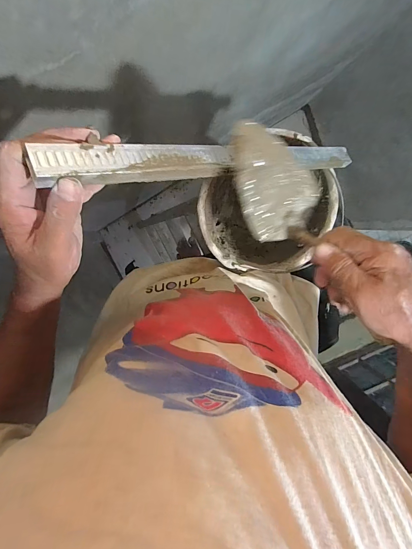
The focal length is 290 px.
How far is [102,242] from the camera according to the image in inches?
91.44

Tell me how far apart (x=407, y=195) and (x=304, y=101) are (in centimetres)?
99.5

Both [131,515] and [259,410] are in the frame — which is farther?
[259,410]

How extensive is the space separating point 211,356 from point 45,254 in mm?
169

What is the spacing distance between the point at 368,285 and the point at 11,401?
39.8cm

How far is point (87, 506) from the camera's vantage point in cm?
15.6

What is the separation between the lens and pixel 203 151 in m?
0.329

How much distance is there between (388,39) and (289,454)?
1.807 m

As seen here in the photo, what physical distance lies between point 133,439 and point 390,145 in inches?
79.89

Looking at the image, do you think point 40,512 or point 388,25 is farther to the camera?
point 388,25

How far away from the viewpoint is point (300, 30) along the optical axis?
30.98 inches

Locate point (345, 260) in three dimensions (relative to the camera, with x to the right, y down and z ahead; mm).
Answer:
(140, -14, 292)

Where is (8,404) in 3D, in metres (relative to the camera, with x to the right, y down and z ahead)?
(-0.219, 0.144, 0.328)

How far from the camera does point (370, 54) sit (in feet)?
4.752

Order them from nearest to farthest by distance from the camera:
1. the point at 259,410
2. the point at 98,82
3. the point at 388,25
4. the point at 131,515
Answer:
the point at 131,515 → the point at 259,410 → the point at 98,82 → the point at 388,25

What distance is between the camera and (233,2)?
515 millimetres

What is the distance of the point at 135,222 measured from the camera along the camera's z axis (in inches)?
90.83

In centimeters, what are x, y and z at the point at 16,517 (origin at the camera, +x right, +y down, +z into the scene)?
(-10.1, 12.9, 15.8)

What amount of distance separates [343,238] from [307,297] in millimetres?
234

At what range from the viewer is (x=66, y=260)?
26.9 cm

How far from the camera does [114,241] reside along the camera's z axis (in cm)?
233.6

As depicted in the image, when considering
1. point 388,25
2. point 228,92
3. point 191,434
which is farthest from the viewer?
point 388,25

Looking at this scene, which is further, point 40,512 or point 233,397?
point 233,397
